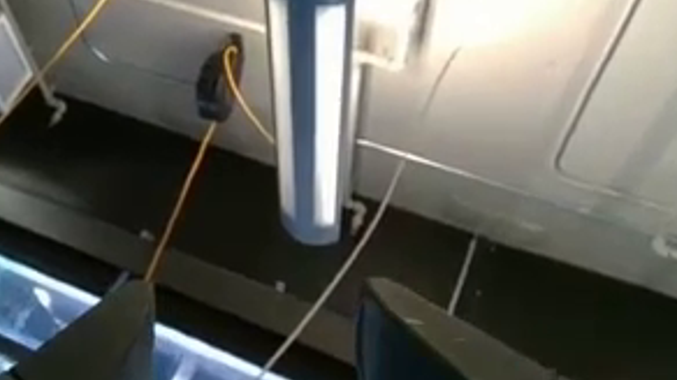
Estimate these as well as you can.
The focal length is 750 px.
[request] Check whether the distance from the camera to the spot at (233,158) exceeds 5.2 feet.
[reply] yep
[request] Measure the spot at (323,59) to the spot at (233,158), straight line.
[reply] roughly 5.6 feet
[request] Tell me how far into the scene the spot at (643,1) sits, measured from the camera.
[reply] roughly 6.8 feet
[request] Do you think the spot at (323,59) or the spot at (256,214) is closer to the camera?
[reply] the spot at (323,59)
[request] Are the camera and the spot at (585,137) separated by more than 20 feet?
[reply] nope
[request] If you measured from the camera, would the spot at (89,367) or the spot at (536,235) be closer?
[reply] the spot at (89,367)
[request] Between the spot at (536,235) and the spot at (256,214), what's the distance?
[reply] roughly 3.7 feet
